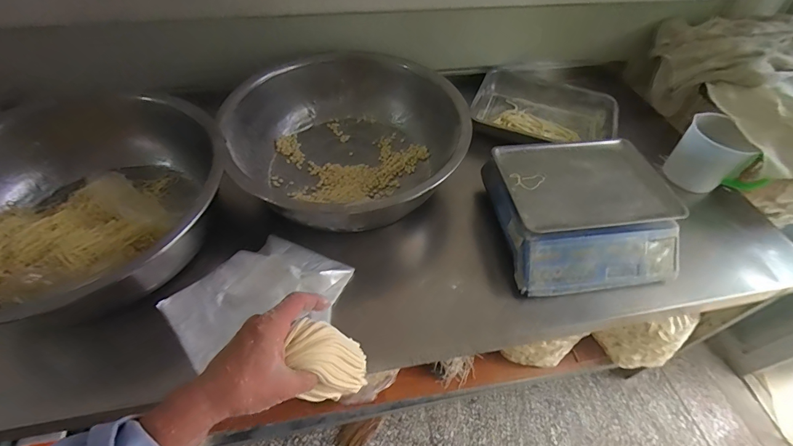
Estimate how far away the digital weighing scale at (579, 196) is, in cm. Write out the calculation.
Endpoints: (493, 209), (687, 209)
Real size ≈ 41.4 cm
Apparent size = 687 - 493 = 194 px
Focal length ≈ 370 px
Depth = focal length · real size / apparent size = 370 · 41.4 / 194 = 79.0 cm
